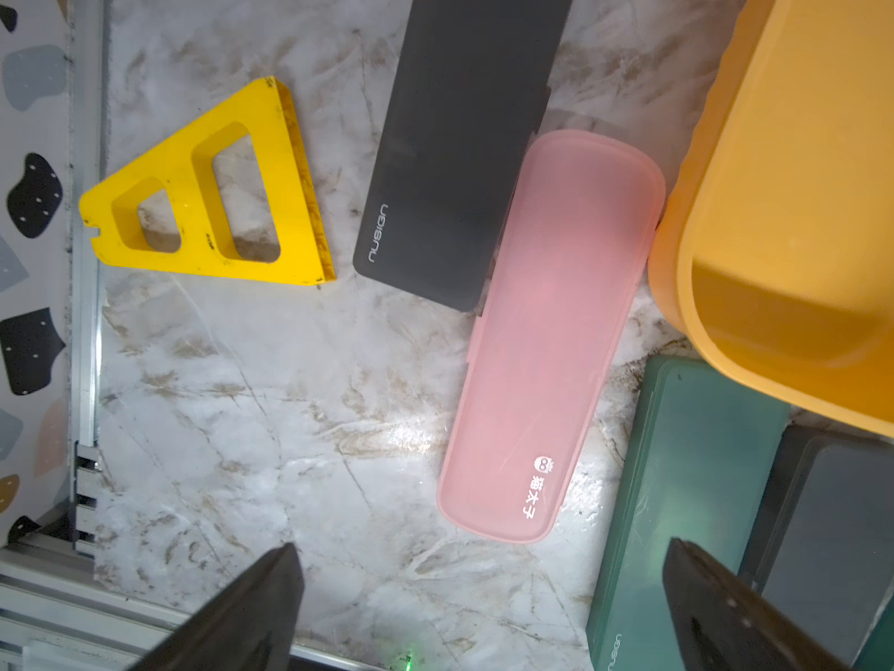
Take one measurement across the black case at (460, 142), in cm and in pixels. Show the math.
Physical size ≈ 6.8 cm
Opposite edges: (384, 124), (523, 157)
Size in pixels = √((523 - 384)² + (157 - 124)²) = 143 px
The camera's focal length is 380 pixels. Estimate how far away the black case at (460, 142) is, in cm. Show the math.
Depth = focal length × physical size / size in pixels = 380 × 6.8 / 143 = 18.1 cm
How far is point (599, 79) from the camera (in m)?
0.19
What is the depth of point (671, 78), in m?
0.19
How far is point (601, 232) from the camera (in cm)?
19.8
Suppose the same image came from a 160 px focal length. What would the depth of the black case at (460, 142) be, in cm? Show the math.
Depth = focal length × physical size / size in pixels = 160 × 6.8 / 143 = 7.6 cm
